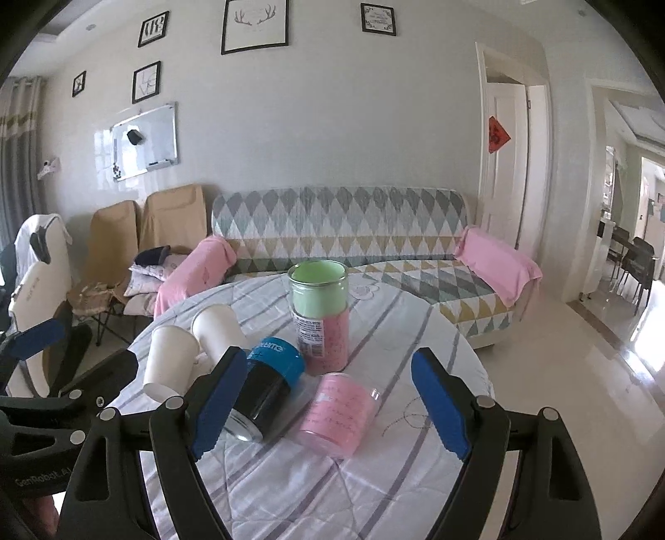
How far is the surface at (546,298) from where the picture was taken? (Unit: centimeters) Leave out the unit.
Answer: 171.6
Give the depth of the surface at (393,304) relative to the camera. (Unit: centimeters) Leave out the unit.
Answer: 44.2
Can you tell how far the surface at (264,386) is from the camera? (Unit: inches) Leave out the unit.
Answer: 9.0
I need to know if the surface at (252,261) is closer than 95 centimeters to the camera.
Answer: No.
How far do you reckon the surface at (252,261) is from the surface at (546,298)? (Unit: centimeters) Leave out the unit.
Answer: 246.3
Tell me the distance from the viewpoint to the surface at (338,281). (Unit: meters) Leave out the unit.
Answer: 0.263
